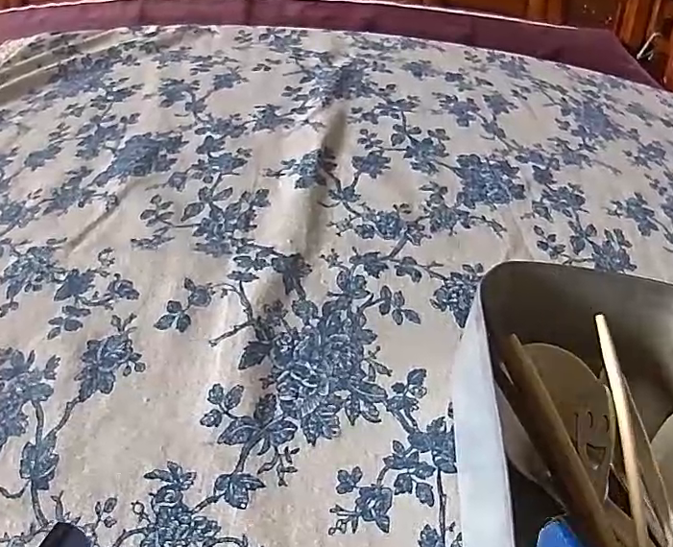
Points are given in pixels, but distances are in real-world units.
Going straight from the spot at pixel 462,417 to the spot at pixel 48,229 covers 25.0 cm.
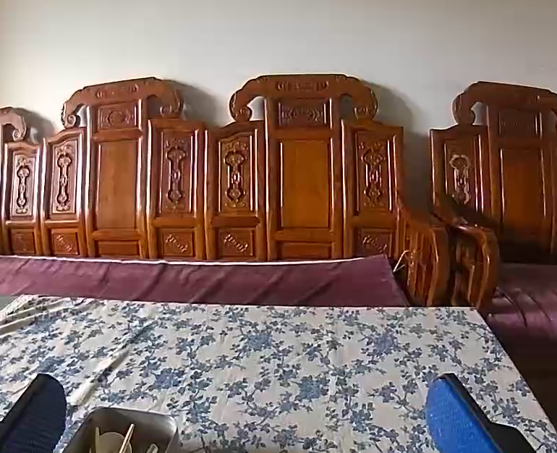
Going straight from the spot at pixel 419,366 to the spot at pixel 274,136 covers 104.9 cm.
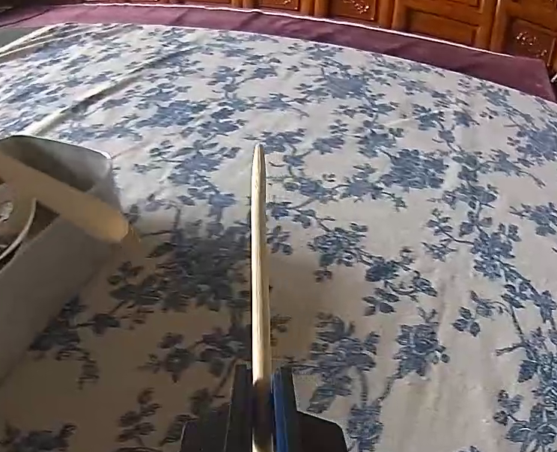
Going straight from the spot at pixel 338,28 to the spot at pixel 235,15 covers 28.7 cm.
